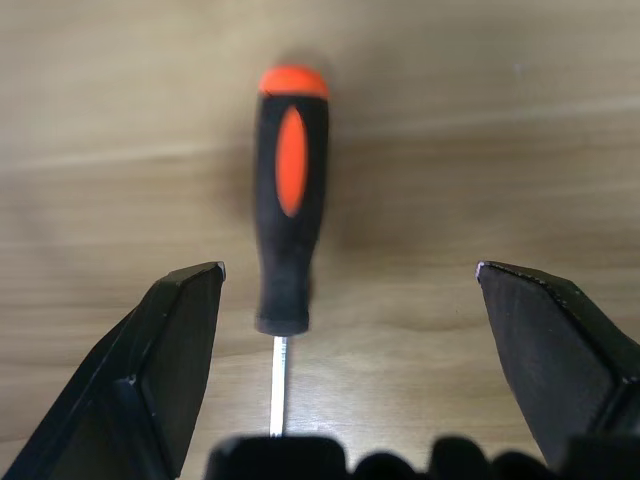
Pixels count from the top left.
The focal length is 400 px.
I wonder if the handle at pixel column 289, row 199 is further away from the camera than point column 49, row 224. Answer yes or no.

no

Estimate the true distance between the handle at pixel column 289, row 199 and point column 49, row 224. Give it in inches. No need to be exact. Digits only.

4

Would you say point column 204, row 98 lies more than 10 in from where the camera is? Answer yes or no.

no

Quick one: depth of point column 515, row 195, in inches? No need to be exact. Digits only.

5

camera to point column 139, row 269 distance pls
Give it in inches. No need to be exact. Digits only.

6

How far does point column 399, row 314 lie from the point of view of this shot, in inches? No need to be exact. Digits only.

6

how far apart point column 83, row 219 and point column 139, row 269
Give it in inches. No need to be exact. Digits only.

1

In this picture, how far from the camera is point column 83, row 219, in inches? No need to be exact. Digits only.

6

